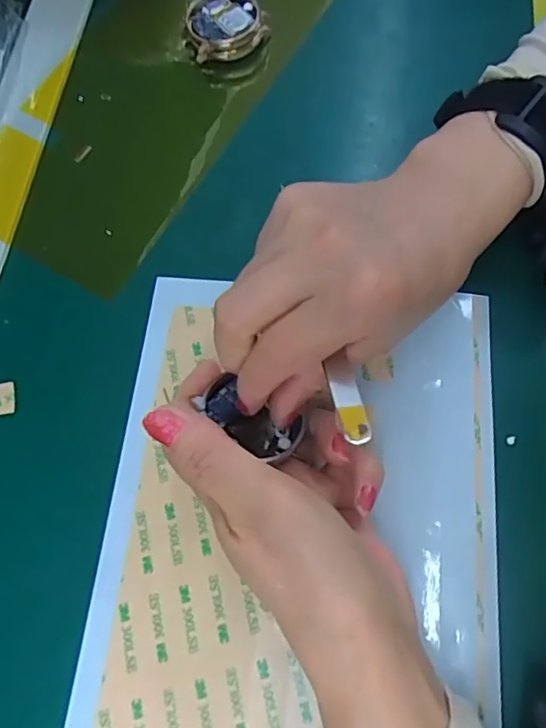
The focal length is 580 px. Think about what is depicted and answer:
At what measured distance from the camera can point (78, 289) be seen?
1.021 feet

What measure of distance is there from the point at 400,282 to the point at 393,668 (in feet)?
0.40

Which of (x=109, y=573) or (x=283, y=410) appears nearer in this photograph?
(x=283, y=410)

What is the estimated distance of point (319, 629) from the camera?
0.19m

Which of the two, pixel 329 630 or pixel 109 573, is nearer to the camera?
pixel 329 630

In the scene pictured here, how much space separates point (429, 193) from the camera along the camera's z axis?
8.82 inches

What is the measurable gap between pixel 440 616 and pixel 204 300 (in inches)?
7.09

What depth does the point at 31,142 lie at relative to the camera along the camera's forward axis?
336 millimetres

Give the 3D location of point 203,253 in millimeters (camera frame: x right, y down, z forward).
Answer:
(-37, -59, 307)

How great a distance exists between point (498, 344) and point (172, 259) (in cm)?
17.3

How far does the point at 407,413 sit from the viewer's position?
0.27 metres

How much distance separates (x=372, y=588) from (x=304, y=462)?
0.07m

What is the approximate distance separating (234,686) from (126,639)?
1.93 inches

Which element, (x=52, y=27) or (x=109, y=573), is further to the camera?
(x=52, y=27)

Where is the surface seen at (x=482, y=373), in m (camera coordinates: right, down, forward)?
(0.100, 0.004, 0.270)

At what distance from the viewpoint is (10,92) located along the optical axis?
1.129ft

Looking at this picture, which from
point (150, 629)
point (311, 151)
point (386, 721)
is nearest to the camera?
point (386, 721)

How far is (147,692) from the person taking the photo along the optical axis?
0.25m

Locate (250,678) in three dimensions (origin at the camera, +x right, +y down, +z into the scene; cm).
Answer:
(-0.8, 12.6, 24.9)

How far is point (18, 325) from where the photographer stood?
30.8 cm

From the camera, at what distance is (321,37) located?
1.076ft

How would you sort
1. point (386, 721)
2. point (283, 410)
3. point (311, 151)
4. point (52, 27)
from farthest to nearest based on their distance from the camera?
1. point (52, 27)
2. point (311, 151)
3. point (283, 410)
4. point (386, 721)

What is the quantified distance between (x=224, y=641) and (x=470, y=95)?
263mm
